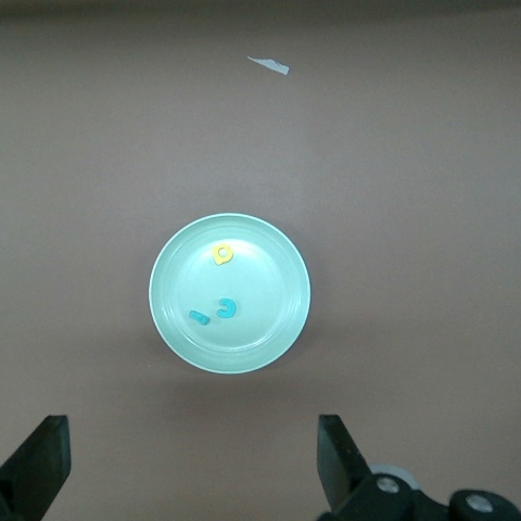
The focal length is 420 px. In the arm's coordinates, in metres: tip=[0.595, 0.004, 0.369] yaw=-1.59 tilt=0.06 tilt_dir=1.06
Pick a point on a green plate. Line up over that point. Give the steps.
Green plate: at (229, 290)
Going straight down, the gripper lands at: (228, 295)
Gap right in the image: about 0.002 m
Gap up in the image: about 0.007 m
Image right, in the arm's axes = (cos(yaw), sin(yaw)) = (cos(-1.59), sin(-1.59)) = (-0.019, -1.000)
Image up, in the arm's axes = (-sin(yaw), cos(yaw)) = (1.000, -0.019)
Move = gap right * image right + gap up * image up = 0.002 * (-0.019, -1.000) + 0.007 * (1.000, -0.019) = (0.007, -0.002) m
Goal = tip + move = (0.595, 0.004) + (0.007, -0.002) = (0.602, 0.002) m
Length of the move = sqrt(0.007^2 + (-0.002)^2) = 0.007 m
Already lined up (within 0.02 m)? 0.007 < 0.02, so yes
